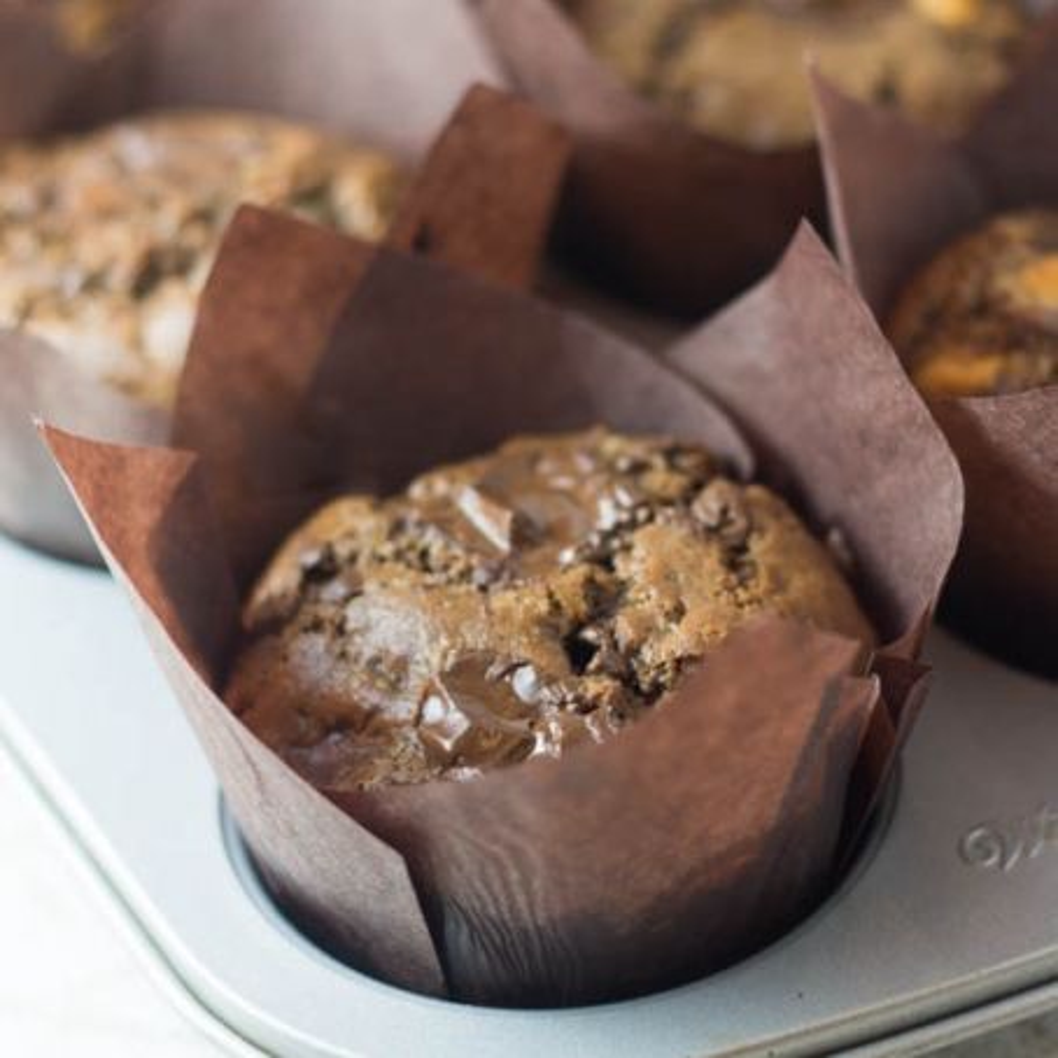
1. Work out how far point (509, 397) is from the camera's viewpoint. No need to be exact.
35 centimetres
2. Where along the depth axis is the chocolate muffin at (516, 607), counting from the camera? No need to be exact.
30 centimetres
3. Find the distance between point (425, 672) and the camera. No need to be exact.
30 centimetres
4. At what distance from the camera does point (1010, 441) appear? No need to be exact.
31 centimetres
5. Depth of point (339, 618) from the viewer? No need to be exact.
31 centimetres
